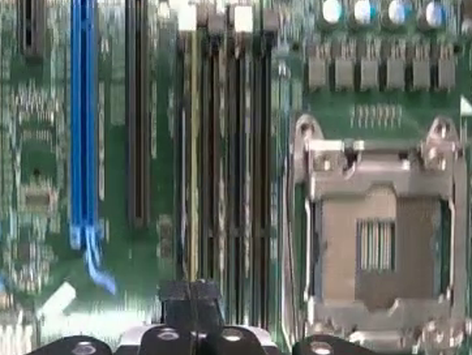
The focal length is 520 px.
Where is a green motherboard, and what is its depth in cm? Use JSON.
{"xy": [30, 114], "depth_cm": 20.3}
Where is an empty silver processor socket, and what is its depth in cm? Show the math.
Location: (378, 239)
Opposite edges: (305, 242), (465, 239)
Span in pixels = sqrt((465 - 305)^2 + (242 - 239)^2) = 160 px
Real span ≈ 6.8 cm
Depth = focal length * real span / span in pixels = 520 * 6.8 / 160 = 22.1 cm
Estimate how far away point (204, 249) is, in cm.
20.4
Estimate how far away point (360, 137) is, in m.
0.208
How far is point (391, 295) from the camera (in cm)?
20.7
